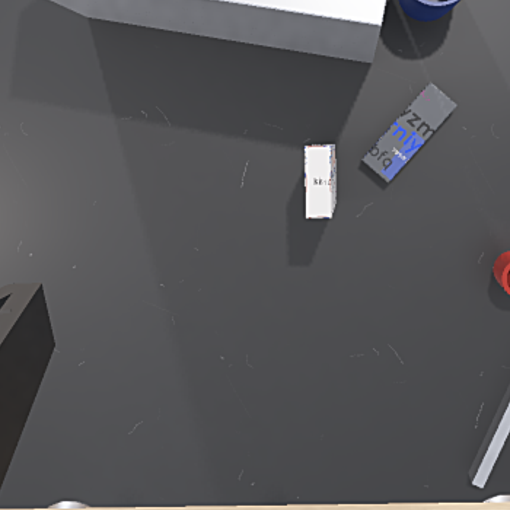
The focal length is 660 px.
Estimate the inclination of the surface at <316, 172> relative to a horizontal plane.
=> About 0°.
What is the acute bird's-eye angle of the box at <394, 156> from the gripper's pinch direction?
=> About 48°.
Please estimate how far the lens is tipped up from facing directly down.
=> About 13°.
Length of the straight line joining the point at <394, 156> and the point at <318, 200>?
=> About 4.5 inches.
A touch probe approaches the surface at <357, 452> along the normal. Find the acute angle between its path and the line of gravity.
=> About 0°.
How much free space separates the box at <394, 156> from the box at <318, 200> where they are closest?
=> About 0.9 inches.
